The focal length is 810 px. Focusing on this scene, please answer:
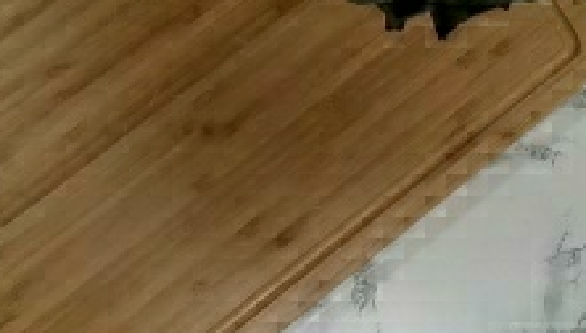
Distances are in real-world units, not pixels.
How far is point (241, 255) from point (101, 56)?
0.136 m

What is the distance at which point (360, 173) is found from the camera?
1.437 feet

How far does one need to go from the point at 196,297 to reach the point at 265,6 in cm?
16.6

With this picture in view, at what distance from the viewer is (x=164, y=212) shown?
43.6 centimetres

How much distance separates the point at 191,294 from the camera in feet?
1.402

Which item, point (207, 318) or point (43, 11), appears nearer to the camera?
point (207, 318)

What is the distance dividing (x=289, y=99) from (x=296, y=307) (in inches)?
4.45

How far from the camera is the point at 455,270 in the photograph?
0.443 meters

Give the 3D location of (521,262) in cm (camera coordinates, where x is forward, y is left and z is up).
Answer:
(44.4, -12.4, -5.2)

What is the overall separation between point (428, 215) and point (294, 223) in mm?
76

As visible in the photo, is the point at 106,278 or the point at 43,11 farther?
the point at 43,11

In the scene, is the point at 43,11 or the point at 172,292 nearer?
the point at 172,292

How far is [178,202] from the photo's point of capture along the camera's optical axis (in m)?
0.437

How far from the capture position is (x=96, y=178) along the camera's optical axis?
440mm

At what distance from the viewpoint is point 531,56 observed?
1.475ft

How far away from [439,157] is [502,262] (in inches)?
2.64

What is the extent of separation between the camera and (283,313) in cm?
42.8

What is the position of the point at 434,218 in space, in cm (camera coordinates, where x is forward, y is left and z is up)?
(44.9, -7.8, -2.8)

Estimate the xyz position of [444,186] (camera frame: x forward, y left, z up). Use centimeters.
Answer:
(43.9, -8.2, -1.1)

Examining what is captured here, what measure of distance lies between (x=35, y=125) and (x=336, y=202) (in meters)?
0.171

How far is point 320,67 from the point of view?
45.1 centimetres
